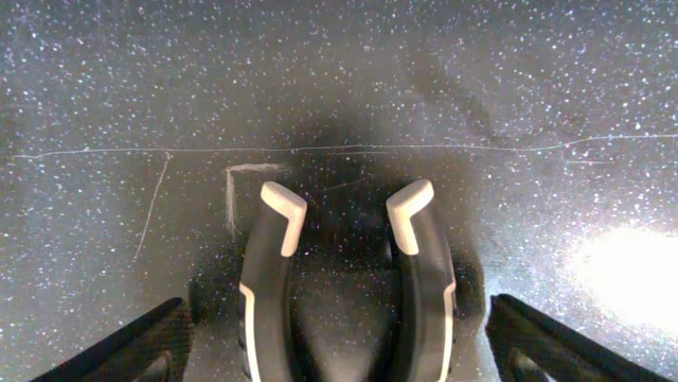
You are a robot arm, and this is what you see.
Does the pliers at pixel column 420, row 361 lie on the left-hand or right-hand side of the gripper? Right.
